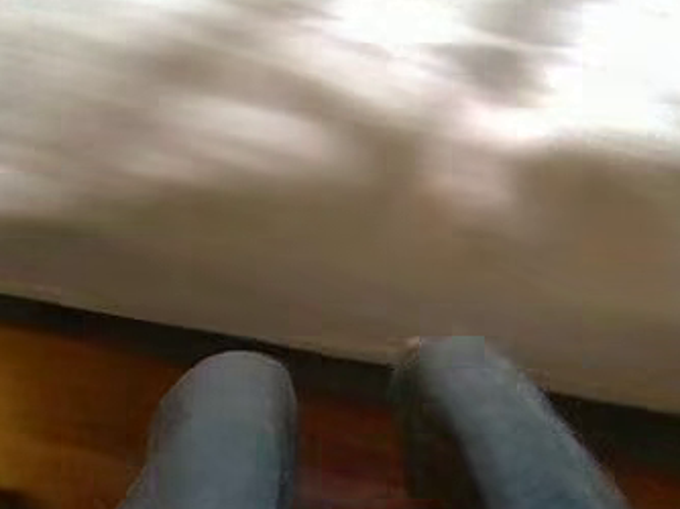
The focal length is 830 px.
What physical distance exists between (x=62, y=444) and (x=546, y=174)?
0.725m

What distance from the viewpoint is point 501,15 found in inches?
10.43

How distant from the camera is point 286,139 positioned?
0.269 meters

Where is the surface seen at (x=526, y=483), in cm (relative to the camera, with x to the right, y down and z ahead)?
(1.5, 1.9, 6.7)

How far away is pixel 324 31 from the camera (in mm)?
262

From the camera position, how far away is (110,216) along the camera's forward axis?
295 mm

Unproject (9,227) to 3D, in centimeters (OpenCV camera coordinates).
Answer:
(-12.5, -1.0, 30.3)

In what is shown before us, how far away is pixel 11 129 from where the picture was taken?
0.908 feet

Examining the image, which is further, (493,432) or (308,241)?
(308,241)

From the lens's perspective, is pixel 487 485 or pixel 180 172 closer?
pixel 487 485

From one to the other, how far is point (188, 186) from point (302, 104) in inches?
1.99

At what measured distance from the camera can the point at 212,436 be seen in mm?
69

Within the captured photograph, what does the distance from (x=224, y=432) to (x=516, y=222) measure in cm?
22.4

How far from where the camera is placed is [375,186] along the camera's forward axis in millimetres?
277

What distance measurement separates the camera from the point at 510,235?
0.934 feet

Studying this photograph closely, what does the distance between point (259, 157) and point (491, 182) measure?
0.254 feet

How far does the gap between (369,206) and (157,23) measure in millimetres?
91

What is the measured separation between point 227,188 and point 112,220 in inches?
1.90

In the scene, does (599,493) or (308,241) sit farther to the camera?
(308,241)

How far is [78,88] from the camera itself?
0.887 feet

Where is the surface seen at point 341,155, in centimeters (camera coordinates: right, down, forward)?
(0.0, -3.2, 27.0)
